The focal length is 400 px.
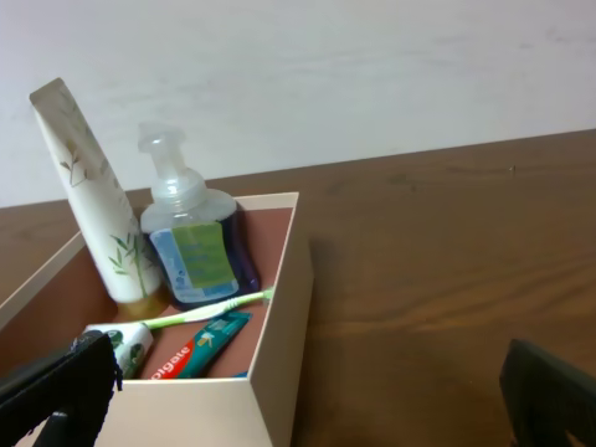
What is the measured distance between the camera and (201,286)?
0.339 metres

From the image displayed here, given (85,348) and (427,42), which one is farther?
(427,42)

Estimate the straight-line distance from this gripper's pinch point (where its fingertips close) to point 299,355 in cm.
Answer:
20.2

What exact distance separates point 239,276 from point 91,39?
0.408 metres

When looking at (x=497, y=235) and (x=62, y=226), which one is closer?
(x=497, y=235)

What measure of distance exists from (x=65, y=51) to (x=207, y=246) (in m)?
0.410

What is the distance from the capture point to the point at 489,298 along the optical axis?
1.067ft

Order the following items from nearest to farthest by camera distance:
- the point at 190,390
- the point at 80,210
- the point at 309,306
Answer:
the point at 190,390 → the point at 80,210 → the point at 309,306

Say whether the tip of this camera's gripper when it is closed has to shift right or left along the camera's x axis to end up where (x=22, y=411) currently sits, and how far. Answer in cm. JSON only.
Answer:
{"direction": "left", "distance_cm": 4.6}

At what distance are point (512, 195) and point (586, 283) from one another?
6.14 inches

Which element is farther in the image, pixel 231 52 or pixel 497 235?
pixel 231 52

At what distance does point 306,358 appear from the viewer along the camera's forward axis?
30.5 centimetres

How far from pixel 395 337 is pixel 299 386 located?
0.082m

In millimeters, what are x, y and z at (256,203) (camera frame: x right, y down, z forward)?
(-36, -18, 350)

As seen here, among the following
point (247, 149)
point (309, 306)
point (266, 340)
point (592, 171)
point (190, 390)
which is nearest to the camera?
point (190, 390)

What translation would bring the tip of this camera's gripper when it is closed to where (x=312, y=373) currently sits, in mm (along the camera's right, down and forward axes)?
(9, 74, 197)

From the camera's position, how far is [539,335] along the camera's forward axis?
28.7 centimetres

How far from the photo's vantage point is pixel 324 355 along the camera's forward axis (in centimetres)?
30.4

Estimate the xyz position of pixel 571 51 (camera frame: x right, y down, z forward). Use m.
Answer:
(0.355, -0.223, 0.512)

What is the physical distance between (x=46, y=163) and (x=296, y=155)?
1.290 feet

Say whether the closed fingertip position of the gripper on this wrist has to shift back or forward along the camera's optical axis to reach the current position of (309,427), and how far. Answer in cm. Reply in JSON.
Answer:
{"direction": "forward", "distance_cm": 16.1}

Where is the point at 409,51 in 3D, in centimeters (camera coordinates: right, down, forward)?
(14.4, -22.3, 51.9)

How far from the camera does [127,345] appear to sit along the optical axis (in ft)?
0.996

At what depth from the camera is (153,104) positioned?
573mm

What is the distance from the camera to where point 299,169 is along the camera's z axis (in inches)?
24.05

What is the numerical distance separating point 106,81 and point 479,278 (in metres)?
0.534

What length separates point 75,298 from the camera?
1.086ft
